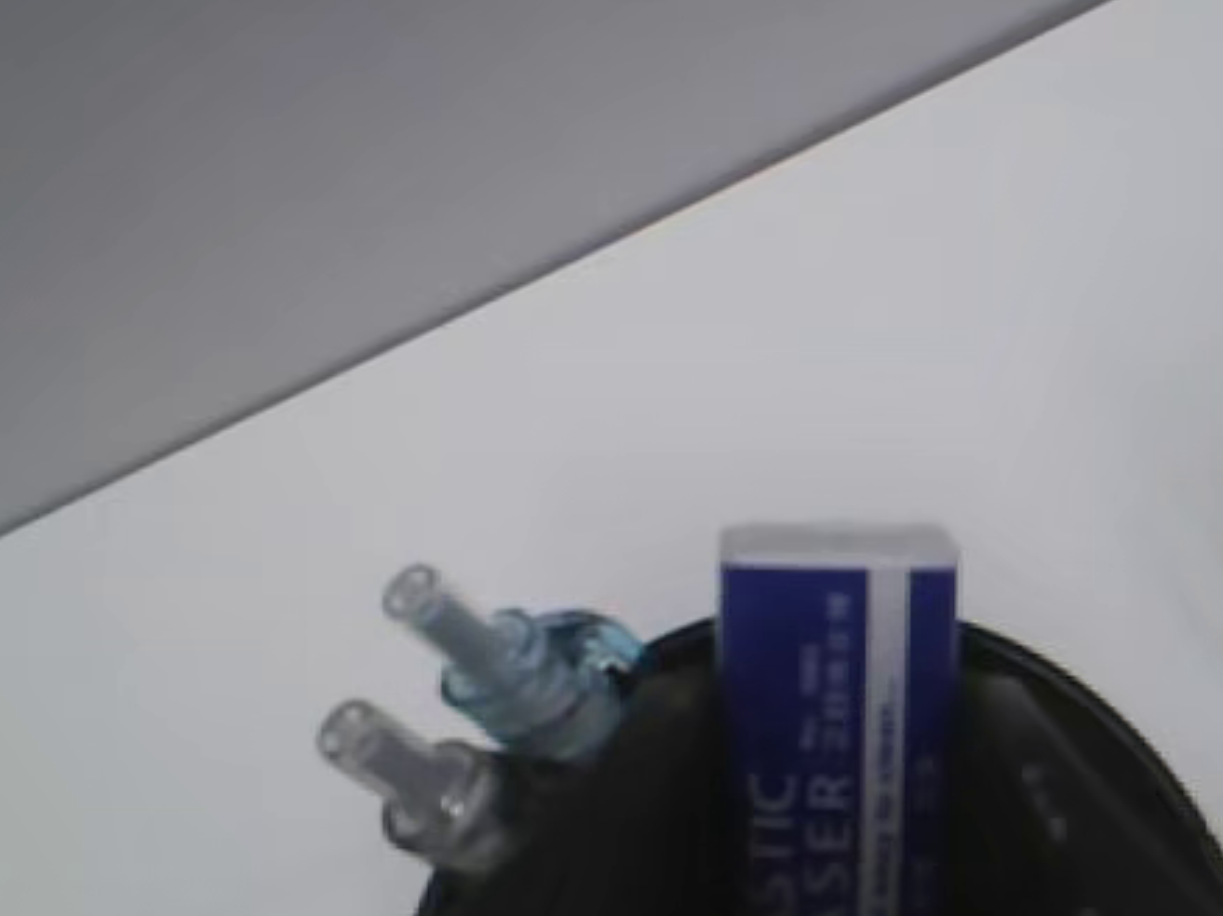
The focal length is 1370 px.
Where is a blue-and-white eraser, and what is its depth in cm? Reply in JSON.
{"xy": [839, 621], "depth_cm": 10.5}
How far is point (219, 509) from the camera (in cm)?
26.7
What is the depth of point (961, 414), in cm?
27.1
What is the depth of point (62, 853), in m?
0.237
